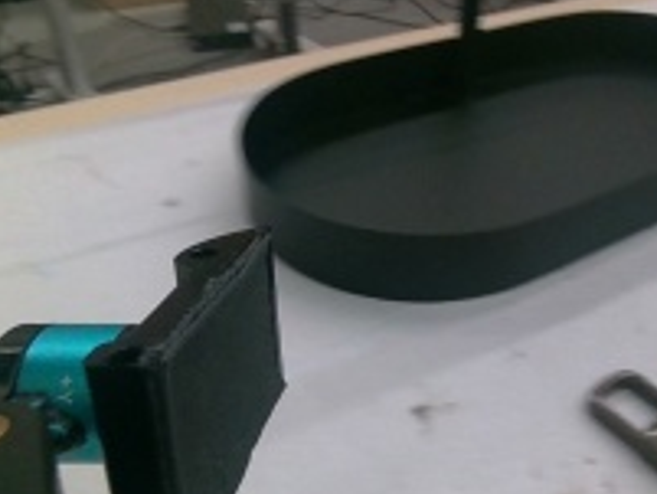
Tell me the distance between the camera and the tray at [495, 260]. Somewhere near 0.244 metres.
Tell me the distance between the camera and the spot at pixel [70, 89]. Somewhere near 1.775 metres.
Tell me the distance between the camera and the spot at pixel [478, 315]. Somewhere near 0.246 metres.
Tell me the distance between the camera and the spot at pixel [505, 168]. Somewhere near 0.326 metres.
